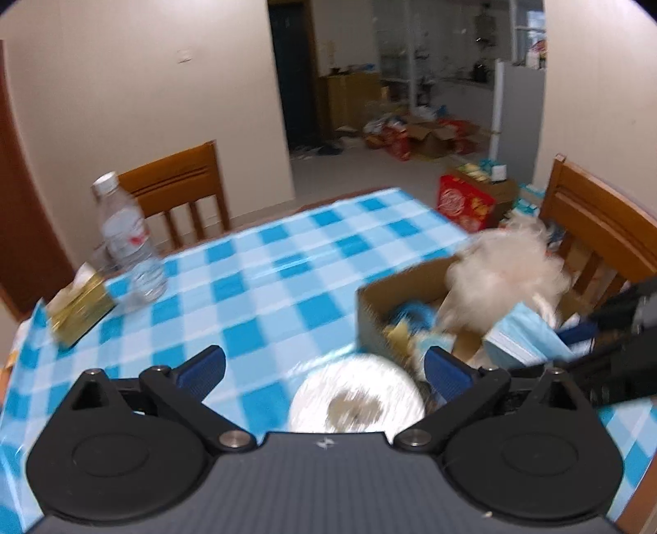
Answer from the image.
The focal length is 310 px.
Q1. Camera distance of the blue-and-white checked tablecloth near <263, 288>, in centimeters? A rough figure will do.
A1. 47 centimeters

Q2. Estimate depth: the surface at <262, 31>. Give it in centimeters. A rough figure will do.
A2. 146 centimeters

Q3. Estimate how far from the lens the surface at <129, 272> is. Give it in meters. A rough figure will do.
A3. 0.42 meters

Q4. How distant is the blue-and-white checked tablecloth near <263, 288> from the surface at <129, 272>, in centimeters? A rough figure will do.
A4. 23 centimeters

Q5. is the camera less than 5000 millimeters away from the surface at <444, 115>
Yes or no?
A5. yes

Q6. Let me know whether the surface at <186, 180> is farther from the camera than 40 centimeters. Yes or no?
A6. yes

